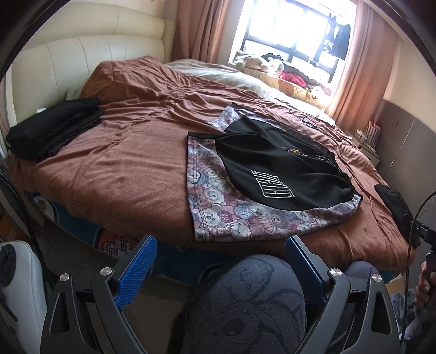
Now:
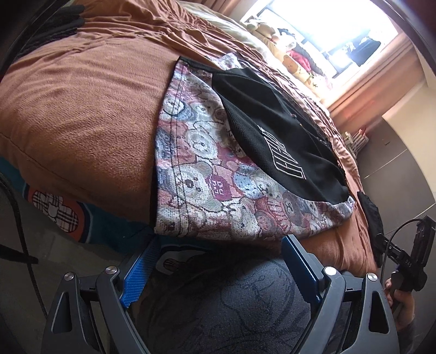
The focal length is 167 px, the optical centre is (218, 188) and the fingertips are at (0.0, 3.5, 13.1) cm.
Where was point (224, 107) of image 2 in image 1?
[225, 167]
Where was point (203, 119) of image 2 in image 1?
[213, 179]
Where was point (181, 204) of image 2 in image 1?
[205, 226]
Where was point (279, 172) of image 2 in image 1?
[268, 198]
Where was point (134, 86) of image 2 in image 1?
[167, 168]
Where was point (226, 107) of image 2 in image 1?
[226, 166]
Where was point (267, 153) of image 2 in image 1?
[257, 189]
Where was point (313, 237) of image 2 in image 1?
[306, 235]
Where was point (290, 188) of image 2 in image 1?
[279, 206]
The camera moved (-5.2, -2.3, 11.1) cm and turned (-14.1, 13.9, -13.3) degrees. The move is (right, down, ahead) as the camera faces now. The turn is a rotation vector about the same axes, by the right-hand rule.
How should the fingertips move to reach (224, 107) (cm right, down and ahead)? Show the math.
Same point in image 1: (225, 167)
Lens distortion: small
Without the rotation = (225, 167) rotated by (14.1, -13.9, 13.3) degrees = (193, 120)
Shift in x = 193 − 224 = -31 px
Pixels from centre = 193 − 218 = -25 px
Depth = (focal length × move right − pixels from centre × move ahead) / shift = (167 × (-5.2) − (-25) × 11.1) / (-31) = (-868.4 − (-277.5)) / (-31) = -590.9 / (-31) = 19.1 cm
Right of the camera ≈ 0.8 cm
Down from the camera ≈ -10.2 cm
Offset = (right, down, depth) − fingertips = (0.8, -10.2, 19.1) − (0.0, 3.5, 13.1) = (0.8, -13.7, 6.0) cm
If I closed now, would that point be between the fingertips? no
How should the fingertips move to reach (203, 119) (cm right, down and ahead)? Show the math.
Same point in image 1: (213, 179)
Lens distortion: small
Without the rotation = (213, 179) rotated by (14.1, -13.9, 13.3) degrees = (178, 129)
Shift in x = 178 − 203 = -25 px
Pixels from centre = 178 − 218 = -40 px
Depth = (focal length × move right − pixels from centre × move ahead) / shift = (167 × (-5.2) − (-40) × 11.1) / (-25) = (-868.4 − (-444)) / (-25) = -424.4 / (-25) = 17.0 cm
Right of the camera ≈ -1.6 cm
Down from the camera ≈ -7.6 cm
Offset = (right, down, depth) − fingertips = (-1.6, -7.6, 17.0) − (0.0, 3.5, 13.1) = (-1.6, -11.1, 3.9) cm
If I closed now, would that point be between the fingertips? no
